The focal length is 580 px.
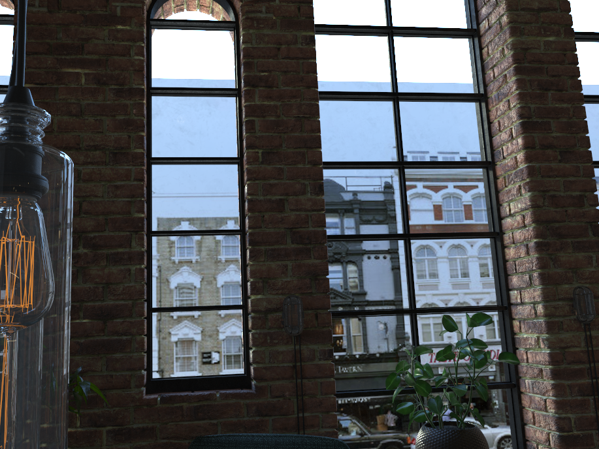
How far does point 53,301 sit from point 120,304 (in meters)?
1.85

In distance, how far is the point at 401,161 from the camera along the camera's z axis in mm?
2727

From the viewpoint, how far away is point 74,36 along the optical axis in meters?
2.26

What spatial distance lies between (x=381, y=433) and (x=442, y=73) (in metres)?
1.72

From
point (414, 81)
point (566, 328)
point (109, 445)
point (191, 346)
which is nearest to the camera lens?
point (109, 445)

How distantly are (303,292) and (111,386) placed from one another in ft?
2.63

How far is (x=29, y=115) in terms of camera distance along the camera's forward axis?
0.39 metres

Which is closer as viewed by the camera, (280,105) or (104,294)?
(104,294)

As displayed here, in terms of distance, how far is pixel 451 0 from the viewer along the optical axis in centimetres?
297

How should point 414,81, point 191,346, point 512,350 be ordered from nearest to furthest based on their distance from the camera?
1. point 191,346
2. point 512,350
3. point 414,81

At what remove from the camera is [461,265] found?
273cm

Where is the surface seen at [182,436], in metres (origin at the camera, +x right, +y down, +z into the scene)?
(-0.43, 0.78, 2.09)

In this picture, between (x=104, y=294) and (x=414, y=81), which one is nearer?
(x=104, y=294)

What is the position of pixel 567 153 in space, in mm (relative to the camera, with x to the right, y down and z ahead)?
(1169, -313, 2604)

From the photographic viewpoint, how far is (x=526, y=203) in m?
2.56

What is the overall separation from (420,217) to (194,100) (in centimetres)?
117

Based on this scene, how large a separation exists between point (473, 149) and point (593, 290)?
0.82 m

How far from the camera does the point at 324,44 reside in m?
2.79

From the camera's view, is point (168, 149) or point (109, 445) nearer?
point (109, 445)

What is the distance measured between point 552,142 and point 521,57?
41 cm

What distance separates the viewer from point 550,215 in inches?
99.7

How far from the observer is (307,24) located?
8.11 ft

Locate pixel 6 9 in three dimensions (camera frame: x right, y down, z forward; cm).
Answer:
(-125, -92, 237)
